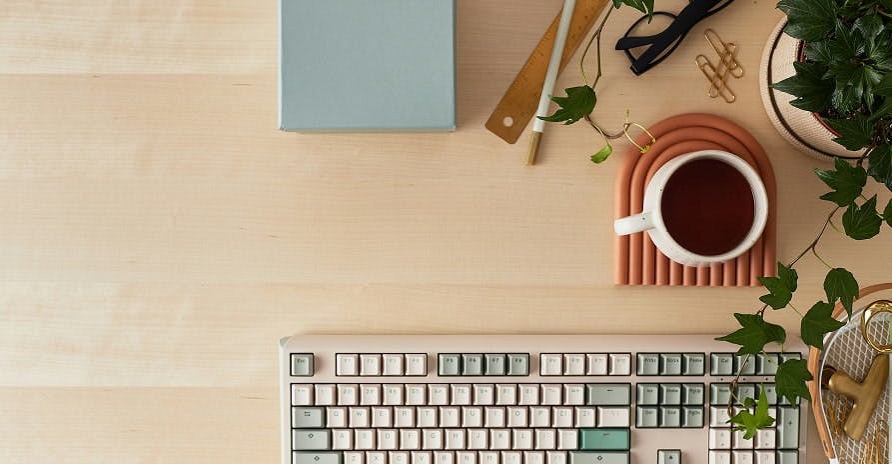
Give your best guess for how wide the white ceramic mug @ (x=657, y=220) is. Round it.
Around 9 cm, I'd say.
What's the end-to-end length of the white ceramic mug @ (x=657, y=220)? Round it.
Somewhere around 12 cm.
Any idea how wide the black coffee in mug @ (x=707, y=207) is? Round it.
Approximately 7 cm.
length the sage green keycap @ (x=604, y=439) please
Round it.
Estimated 4 cm.
